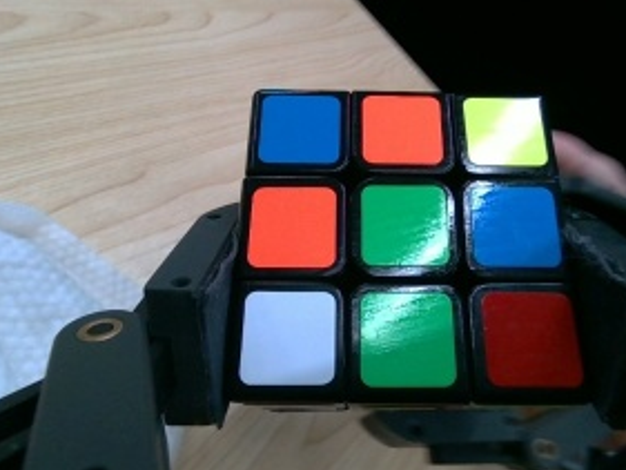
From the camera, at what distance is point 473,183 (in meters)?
0.09

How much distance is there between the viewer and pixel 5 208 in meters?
0.16

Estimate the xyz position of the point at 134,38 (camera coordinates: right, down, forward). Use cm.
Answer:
(-9.4, -10.4, 26.0)

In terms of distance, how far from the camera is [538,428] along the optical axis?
128 millimetres

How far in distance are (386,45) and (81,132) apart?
1.063 ft

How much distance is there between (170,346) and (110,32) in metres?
0.23

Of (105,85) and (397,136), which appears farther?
(105,85)

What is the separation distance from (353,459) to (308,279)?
135 millimetres

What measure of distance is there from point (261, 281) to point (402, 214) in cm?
2.8

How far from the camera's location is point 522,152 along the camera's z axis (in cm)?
8.9

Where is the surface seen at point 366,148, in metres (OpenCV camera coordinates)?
(0.010, -0.017, 0.092)

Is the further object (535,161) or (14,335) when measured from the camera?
(14,335)

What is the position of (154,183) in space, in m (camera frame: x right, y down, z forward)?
(-0.068, -0.022, 0.214)

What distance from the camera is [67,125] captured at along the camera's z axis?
207mm

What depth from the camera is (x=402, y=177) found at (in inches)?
3.50

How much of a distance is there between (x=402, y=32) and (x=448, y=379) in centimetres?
52.9

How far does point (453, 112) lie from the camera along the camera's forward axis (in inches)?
3.66

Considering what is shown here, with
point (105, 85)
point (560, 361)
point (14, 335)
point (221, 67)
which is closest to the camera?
point (560, 361)

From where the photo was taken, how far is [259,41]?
12.95 inches

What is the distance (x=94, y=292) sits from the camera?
0.17 metres

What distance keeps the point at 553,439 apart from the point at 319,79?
0.28m

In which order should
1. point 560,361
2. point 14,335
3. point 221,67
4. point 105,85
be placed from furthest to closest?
1. point 221,67
2. point 105,85
3. point 14,335
4. point 560,361

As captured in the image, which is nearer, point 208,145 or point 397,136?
point 397,136
